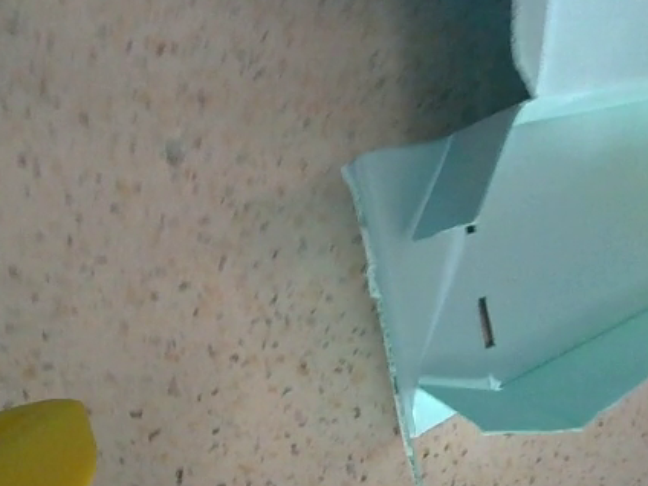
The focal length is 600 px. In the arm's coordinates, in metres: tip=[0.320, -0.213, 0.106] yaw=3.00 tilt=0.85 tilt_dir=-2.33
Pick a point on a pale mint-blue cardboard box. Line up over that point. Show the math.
Pale mint-blue cardboard box: pixel (558, 246)
Where the gripper would land: (201, 381)
Offset right in the image ~ 0.143 m
Offset up in the image ~ 0.050 m
Image right, in the arm's axes = (cos(yaw), sin(yaw)) = (cos(3.00), sin(3.00)) = (-0.990, 0.141)
Image up, in the arm's axes = (-sin(yaw), cos(yaw)) = (-0.141, -0.990)
Move = offset right * image right + offset up * image up = 0.143 * (-0.990, 0.141) + 0.050 * (-0.141, -0.990) = (-0.149, -0.029) m
Goal = tip + move = (0.320, -0.213) + (-0.149, -0.029) = (0.171, -0.242) m
Distance to move = sqrt((-0.149)**2 + (-0.029)**2) = 0.152 m
Lined up already (within 0.02 m)? 0.152 >= 0.02, so no
